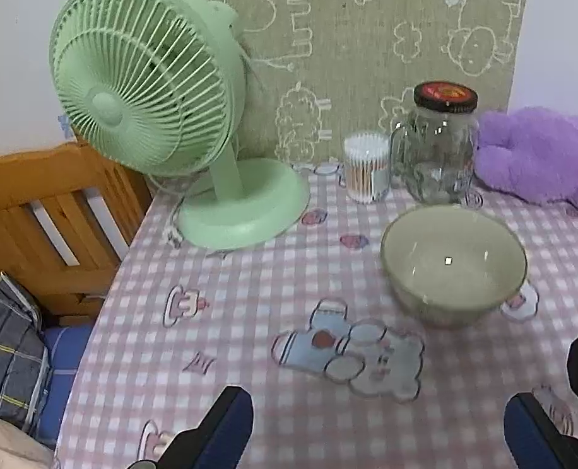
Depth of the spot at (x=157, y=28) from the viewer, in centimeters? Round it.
It's roughly 25cm from the lens.
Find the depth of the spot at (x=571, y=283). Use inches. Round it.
13in from the camera.
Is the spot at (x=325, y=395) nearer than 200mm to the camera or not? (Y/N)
N
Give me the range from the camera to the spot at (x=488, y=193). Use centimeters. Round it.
About 46cm from the camera.
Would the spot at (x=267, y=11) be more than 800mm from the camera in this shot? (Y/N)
N
